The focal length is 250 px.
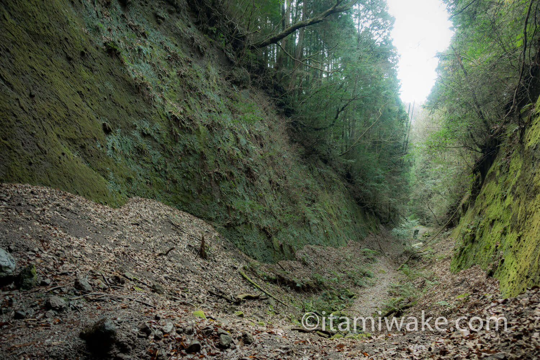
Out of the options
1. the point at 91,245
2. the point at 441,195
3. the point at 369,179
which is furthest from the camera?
the point at 369,179

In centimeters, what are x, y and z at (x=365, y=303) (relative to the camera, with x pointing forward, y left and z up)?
(838, -319, -412)

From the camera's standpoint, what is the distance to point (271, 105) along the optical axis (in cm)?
1598

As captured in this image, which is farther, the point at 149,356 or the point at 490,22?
the point at 490,22

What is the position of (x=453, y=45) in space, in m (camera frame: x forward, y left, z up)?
(12.65, -9.21, 6.77)

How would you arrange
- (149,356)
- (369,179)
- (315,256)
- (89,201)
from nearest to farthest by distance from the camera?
(149,356)
(89,201)
(315,256)
(369,179)

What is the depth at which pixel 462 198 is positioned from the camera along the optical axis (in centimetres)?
1315

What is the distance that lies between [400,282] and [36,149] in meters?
12.7

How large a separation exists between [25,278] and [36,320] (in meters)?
0.70

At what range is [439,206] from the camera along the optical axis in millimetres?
17766

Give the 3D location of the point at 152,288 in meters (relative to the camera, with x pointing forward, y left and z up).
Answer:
(4.55, 2.13, -1.96)

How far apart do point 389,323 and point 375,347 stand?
2.57 m

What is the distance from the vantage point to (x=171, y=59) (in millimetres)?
10156

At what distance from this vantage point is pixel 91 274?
3.88 m

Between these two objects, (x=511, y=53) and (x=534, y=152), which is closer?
(x=534, y=152)

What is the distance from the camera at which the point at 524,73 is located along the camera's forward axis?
23.4 feet

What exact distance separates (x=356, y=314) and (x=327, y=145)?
1392 cm

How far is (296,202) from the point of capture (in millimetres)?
12922

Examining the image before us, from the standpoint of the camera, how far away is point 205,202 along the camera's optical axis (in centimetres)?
870

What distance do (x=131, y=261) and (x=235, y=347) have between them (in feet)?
8.93

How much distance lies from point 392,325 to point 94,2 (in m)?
12.7

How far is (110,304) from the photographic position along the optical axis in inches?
137

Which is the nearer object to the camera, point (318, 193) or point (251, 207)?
point (251, 207)
